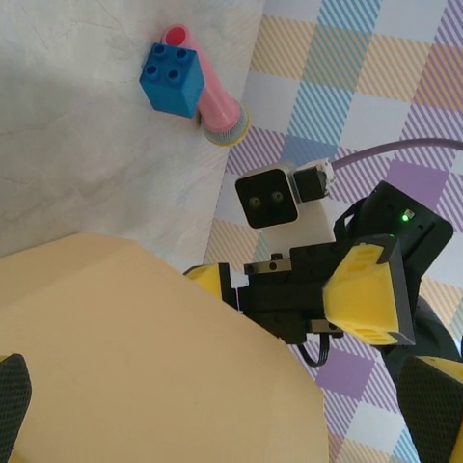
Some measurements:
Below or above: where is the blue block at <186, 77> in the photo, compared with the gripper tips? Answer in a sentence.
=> In the photo, the blue block at <186, 77> is above the gripper tips.
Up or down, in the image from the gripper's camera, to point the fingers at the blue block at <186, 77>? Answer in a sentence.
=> Pointing the TCP at the blue block at <186, 77> means moving it in the image up.
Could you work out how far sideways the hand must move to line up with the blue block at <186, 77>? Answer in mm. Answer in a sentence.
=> To be in line with the blue block at <186, 77>, the fingertips should slide 15 mm left.
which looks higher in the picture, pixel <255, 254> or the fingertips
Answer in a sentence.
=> In the picture, pixel <255, 254> appears higher than the fingertips.
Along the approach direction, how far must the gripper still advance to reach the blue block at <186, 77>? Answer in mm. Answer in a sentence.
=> The remaining forward travel before the fingers are even with the blue block at <186, 77> is 201 mm.
